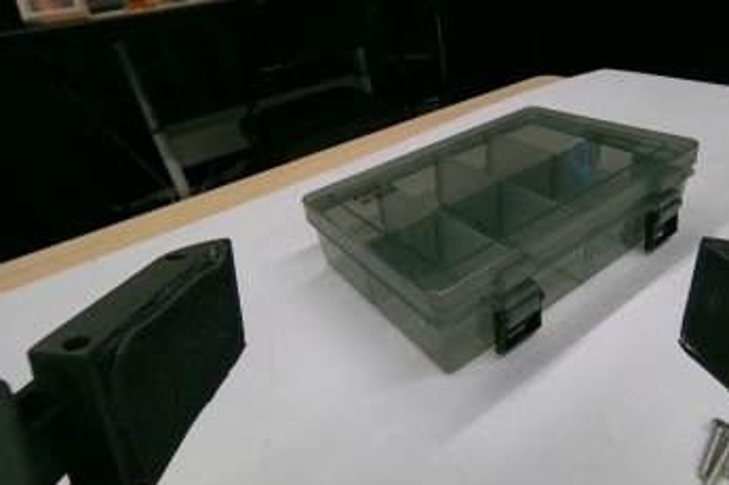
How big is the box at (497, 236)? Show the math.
Actual span: about 20.5 cm
Opposite edges: (361, 291), (694, 159)
Span in pixels = sqrt((694 - 361)^2 + (291 - 159)^2) = 358 px
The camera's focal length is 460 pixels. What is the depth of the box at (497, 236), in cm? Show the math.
Depth = focal length * actual span / span in pixels = 460 * 20.5 / 358 = 26.3 cm
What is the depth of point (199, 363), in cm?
7.6
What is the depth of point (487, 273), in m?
0.19
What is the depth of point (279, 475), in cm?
17.8
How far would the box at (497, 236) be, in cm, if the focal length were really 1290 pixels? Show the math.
Depth = focal length * actual span / span in pixels = 1290 * 20.5 / 358 = 73.9 cm
